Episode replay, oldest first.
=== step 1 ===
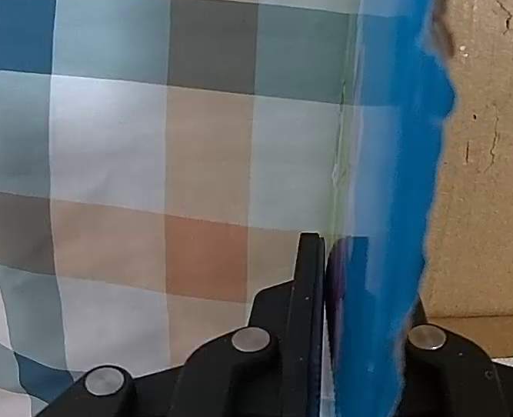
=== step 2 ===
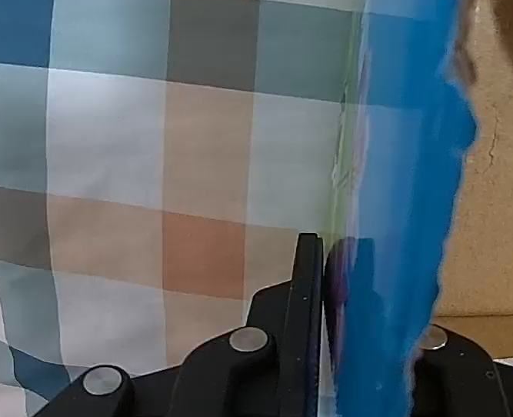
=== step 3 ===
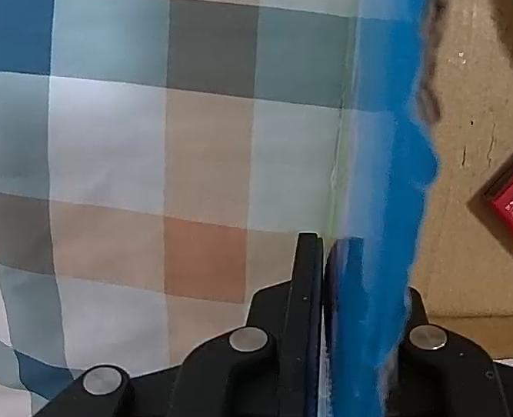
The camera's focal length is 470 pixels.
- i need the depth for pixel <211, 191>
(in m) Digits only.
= 0.166
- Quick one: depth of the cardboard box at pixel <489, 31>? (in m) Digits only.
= 0.135
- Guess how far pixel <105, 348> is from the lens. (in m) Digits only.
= 0.191
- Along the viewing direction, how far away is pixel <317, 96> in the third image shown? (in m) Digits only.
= 0.153
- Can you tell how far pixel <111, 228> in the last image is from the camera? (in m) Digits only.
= 0.174
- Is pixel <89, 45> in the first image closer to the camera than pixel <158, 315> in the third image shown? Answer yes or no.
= yes
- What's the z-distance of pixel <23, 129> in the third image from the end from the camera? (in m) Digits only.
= 0.164
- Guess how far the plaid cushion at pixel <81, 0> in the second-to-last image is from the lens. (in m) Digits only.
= 0.147
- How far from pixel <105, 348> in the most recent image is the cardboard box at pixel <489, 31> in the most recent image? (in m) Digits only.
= 0.194
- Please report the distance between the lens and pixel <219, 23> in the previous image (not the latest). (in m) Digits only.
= 0.147
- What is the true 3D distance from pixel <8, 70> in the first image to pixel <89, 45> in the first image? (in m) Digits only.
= 0.037
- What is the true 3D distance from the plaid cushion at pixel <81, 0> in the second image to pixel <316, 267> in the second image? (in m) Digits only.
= 0.120
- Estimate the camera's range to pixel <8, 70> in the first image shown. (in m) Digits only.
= 0.157
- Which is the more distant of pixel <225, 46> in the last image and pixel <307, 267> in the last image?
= pixel <225, 46> in the last image
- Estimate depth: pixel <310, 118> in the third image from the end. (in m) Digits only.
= 0.156
